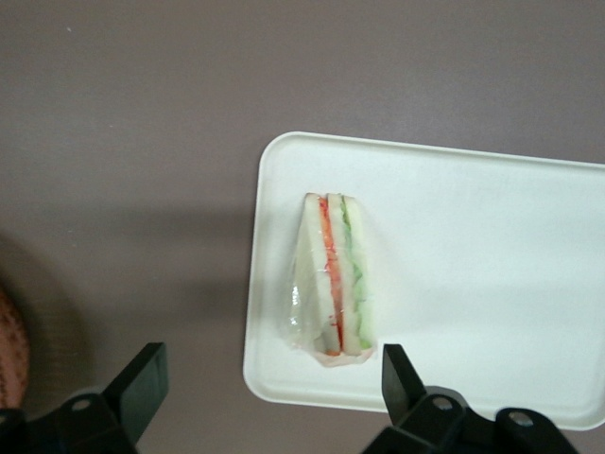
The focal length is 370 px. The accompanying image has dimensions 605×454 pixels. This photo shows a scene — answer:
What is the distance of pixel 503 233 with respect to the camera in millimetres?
355

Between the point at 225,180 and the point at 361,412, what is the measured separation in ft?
0.912

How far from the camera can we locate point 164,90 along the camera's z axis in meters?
0.336

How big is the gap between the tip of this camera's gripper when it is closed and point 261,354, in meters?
0.223

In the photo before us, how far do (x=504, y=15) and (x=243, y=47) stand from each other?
235 mm

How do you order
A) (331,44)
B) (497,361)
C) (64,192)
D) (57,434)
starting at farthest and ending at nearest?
(497,361)
(64,192)
(331,44)
(57,434)

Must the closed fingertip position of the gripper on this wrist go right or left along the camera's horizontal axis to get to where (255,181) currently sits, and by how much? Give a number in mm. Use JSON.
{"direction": "left", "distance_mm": 35}

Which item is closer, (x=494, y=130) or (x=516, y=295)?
(x=494, y=130)

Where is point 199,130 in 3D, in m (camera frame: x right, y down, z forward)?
(-0.098, -0.095, 0.341)

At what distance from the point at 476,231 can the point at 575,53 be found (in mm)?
179

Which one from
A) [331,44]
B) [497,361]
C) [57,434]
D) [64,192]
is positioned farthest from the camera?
[497,361]

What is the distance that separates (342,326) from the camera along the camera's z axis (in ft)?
0.876

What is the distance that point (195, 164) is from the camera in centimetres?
34.6

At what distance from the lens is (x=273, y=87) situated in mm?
335

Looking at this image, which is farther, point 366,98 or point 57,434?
point 366,98

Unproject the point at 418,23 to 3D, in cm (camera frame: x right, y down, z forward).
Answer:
(10.1, -18.7, 32.6)

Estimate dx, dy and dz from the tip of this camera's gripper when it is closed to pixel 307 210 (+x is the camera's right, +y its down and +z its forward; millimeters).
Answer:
(14, -72, 168)

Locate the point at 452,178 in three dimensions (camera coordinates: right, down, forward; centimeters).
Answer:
(14.0, -5.1, 34.6)

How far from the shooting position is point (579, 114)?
1.105ft

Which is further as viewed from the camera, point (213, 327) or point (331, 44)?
point (213, 327)

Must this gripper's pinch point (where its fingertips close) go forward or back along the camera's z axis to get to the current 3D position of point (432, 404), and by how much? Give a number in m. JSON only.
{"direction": "back", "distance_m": 0.059}

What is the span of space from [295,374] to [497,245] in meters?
0.239

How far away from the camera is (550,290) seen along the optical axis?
363 millimetres

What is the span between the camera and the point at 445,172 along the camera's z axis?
1.134 feet

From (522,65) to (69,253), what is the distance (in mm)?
464

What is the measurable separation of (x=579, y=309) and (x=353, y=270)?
25.0cm

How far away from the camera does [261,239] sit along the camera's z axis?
1.159 ft
